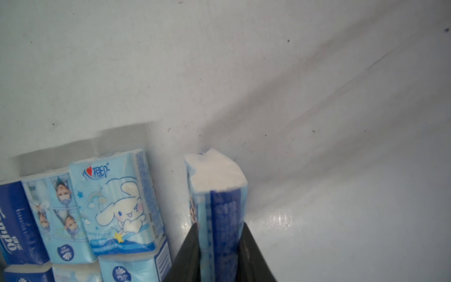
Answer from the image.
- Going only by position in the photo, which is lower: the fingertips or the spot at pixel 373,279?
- The spot at pixel 373,279.
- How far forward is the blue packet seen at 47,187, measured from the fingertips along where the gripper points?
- 3.2 centimeters.
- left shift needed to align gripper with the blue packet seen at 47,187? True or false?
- True.
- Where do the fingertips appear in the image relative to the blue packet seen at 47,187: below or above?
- Below.
